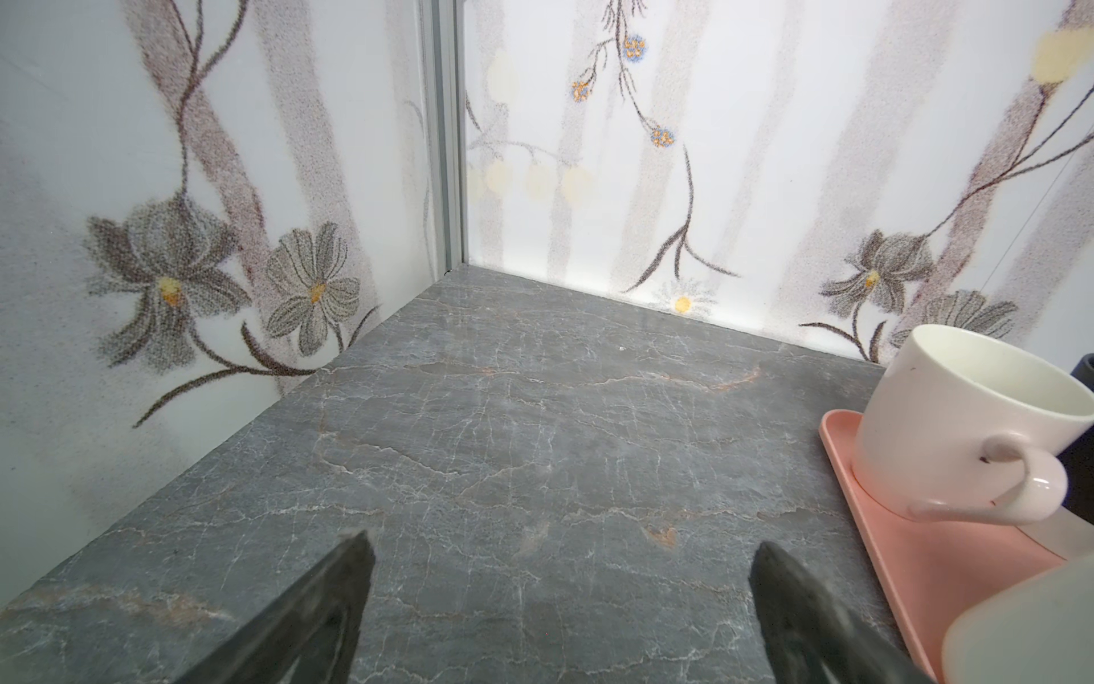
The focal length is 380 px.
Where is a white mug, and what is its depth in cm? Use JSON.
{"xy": [974, 414], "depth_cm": 19.8}
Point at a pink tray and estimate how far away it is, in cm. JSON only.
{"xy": [943, 566], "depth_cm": 22.6}
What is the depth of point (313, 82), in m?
0.30
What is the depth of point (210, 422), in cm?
27.9
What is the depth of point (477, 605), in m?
0.19
